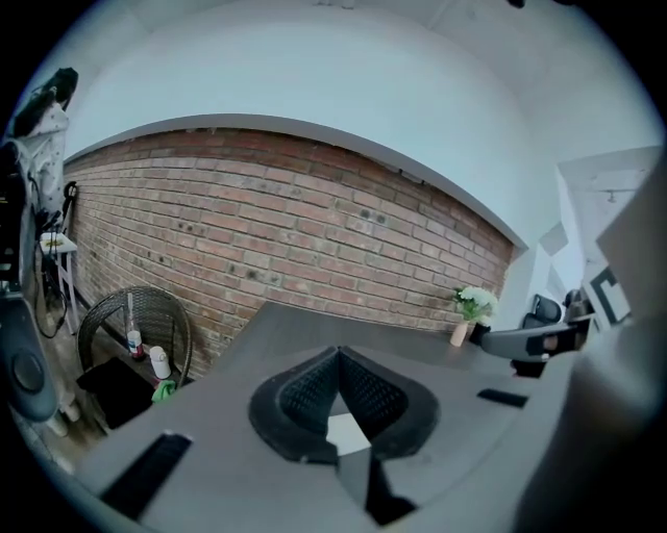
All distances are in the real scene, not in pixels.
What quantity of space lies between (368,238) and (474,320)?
60.1 centimetres

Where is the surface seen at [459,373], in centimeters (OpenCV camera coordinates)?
(40.7, 35.0, 37.8)

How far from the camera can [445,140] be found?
461mm

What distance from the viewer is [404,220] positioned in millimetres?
635

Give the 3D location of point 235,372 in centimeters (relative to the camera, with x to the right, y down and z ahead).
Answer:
(-19.1, 20.1, 23.7)

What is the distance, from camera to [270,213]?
56.9 cm

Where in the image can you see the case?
(345, 433)

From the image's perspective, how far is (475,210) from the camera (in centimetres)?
61.0

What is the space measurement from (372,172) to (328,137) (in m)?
0.224

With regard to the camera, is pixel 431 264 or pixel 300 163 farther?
pixel 431 264

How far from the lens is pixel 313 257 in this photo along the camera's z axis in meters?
0.611

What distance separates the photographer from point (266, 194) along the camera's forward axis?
55.7 centimetres

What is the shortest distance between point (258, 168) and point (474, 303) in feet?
3.414

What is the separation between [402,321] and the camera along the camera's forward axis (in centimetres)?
69.8

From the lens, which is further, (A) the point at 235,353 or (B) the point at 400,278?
(B) the point at 400,278

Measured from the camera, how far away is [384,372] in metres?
0.070

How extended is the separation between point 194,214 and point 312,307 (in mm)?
654

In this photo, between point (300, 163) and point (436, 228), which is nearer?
point (300, 163)
